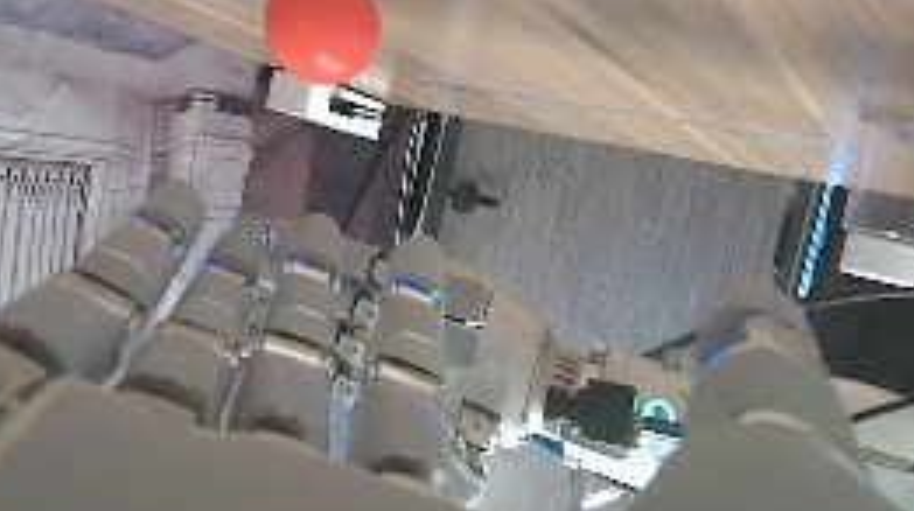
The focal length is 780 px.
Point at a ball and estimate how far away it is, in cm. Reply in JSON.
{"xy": [323, 19], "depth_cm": 38.6}
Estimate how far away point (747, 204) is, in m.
1.41
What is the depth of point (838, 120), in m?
0.43
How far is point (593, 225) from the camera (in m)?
1.58
